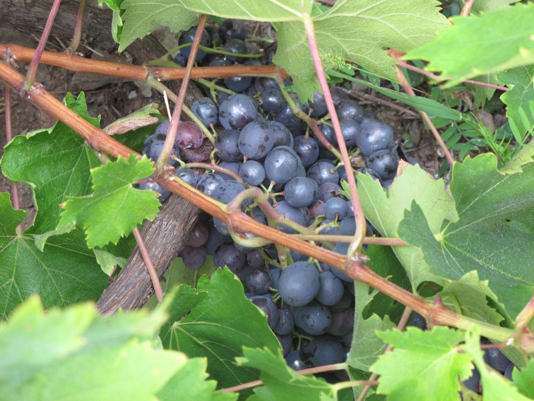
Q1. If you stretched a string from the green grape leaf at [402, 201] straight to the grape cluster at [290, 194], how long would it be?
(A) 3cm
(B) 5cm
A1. B

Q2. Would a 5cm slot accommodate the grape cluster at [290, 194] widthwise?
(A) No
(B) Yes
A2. A

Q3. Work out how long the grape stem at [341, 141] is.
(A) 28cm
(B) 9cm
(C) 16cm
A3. B

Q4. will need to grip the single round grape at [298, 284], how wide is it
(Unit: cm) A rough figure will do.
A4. 2cm

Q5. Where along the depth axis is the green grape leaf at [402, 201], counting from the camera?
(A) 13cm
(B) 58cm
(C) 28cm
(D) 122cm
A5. C

